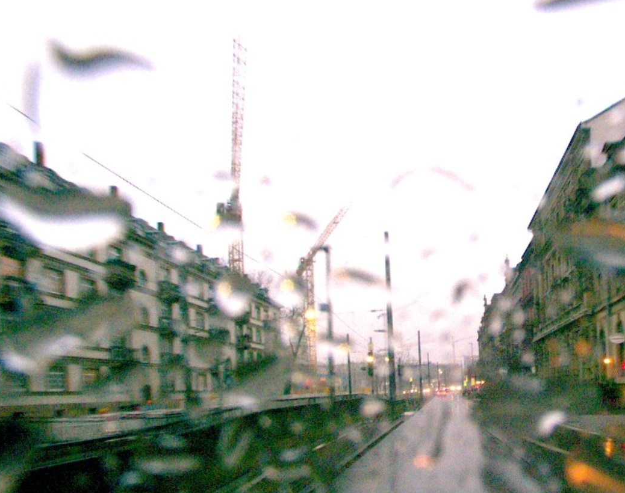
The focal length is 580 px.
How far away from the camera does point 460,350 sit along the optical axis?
44.2m

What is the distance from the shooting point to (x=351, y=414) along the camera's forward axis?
15.4 meters

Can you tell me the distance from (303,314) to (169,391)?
43717 mm

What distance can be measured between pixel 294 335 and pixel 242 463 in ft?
24.7

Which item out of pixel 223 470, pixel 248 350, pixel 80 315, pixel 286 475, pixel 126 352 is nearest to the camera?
pixel 223 470

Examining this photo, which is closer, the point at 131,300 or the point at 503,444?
the point at 503,444

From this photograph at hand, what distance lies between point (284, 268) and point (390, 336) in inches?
738

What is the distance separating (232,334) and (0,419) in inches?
1526

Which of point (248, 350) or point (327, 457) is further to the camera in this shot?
point (248, 350)

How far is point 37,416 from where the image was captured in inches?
1531

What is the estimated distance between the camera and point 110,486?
4584mm

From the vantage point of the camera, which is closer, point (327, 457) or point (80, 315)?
point (327, 457)

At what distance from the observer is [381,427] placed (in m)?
20.3

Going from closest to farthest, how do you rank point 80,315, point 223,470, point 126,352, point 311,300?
1. point 223,470
2. point 311,300
3. point 80,315
4. point 126,352

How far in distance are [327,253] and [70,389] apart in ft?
109

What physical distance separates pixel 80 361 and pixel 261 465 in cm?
3900

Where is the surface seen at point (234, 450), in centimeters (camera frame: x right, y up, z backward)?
(-94, -244, -711)

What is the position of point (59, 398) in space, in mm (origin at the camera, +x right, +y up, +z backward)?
(-16104, -10006, -41131)

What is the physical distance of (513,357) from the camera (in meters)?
43.4

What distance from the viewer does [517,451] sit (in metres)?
41.2

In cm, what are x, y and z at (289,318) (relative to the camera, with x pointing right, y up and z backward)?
(-49, -177, -1479)

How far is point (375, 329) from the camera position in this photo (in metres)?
32.7

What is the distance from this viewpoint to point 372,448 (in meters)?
14.0
